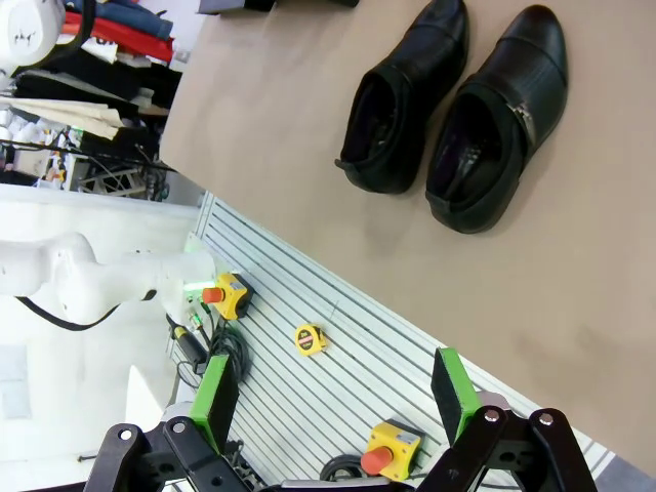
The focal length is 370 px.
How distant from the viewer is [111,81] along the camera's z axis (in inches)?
52.35

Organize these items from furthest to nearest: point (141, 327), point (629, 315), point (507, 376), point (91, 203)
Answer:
point (141, 327) > point (91, 203) > point (507, 376) > point (629, 315)

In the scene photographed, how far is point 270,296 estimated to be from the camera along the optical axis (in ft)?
2.579

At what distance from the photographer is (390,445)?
1.697 ft

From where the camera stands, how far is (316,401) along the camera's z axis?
694 millimetres

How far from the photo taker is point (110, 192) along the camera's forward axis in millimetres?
3051

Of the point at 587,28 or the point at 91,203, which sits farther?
the point at 91,203

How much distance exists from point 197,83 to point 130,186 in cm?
278.3

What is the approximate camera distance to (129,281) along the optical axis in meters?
0.728

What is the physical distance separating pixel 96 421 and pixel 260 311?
6.671 ft

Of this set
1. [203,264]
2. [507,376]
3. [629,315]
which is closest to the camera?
[629,315]

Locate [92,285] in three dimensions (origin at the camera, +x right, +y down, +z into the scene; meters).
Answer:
(-0.463, 0.067, 0.631)

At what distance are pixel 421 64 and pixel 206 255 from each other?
2.366ft

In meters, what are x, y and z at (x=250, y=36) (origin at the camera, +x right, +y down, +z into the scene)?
(-0.156, -0.436, 0.656)

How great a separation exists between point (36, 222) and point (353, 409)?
5.397 ft

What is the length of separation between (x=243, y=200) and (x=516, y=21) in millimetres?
505

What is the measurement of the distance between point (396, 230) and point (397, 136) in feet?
0.412

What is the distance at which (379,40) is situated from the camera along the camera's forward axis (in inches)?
18.19

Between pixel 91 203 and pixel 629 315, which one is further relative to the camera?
pixel 91 203

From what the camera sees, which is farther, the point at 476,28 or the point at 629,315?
the point at 476,28

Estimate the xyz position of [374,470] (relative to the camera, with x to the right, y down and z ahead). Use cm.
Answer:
(6.9, 32.3, 48.0)

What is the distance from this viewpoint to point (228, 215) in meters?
0.899

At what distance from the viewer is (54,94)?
1.218 metres
